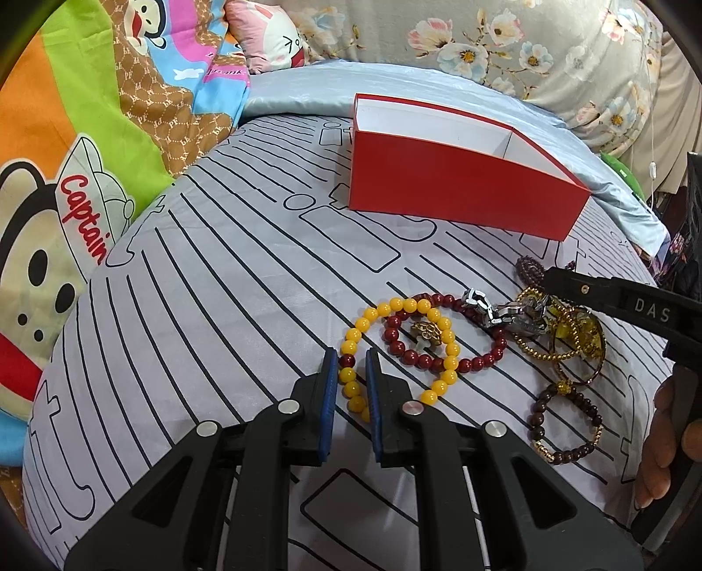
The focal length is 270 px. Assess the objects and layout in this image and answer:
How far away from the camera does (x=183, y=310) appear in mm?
135

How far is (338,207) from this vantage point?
0.208 metres

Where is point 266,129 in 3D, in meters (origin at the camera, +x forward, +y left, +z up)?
(0.330, 0.122, 0.224)

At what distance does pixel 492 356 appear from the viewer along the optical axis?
0.129 metres

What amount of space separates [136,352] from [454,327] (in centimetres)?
18.3

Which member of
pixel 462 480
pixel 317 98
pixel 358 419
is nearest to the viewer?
pixel 462 480

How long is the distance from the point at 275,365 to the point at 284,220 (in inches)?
4.34

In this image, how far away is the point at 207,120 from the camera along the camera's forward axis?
32.6 centimetres

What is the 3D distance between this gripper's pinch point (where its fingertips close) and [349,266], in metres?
0.059

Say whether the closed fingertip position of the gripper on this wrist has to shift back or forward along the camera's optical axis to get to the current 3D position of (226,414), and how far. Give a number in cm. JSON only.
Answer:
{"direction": "back", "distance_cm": 2.7}

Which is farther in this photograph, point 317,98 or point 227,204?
point 317,98

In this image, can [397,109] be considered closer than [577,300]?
No

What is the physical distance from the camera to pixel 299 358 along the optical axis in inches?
4.99

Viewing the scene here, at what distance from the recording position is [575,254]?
0.677 ft

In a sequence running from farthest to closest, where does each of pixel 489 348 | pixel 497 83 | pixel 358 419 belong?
1. pixel 497 83
2. pixel 489 348
3. pixel 358 419

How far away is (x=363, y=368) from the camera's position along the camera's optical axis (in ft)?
0.415

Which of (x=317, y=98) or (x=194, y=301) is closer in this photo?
(x=194, y=301)

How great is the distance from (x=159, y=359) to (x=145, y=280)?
6.4 centimetres

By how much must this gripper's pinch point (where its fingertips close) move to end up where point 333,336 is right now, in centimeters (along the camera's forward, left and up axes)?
(0.6, 0.9, 0.9)

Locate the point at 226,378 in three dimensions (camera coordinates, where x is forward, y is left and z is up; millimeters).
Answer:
(115, 60, -45)

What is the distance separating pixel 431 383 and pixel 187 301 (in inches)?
5.63

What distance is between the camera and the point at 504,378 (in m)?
0.125

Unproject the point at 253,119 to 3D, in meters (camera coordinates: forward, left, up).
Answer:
(0.384, 0.170, 0.288)

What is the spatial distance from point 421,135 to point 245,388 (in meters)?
0.347

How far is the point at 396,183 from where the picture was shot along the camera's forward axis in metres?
0.186

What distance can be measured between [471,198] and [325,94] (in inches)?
13.76

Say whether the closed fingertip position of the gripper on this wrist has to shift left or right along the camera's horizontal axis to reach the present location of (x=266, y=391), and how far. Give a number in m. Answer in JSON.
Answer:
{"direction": "left", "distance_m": 0.039}
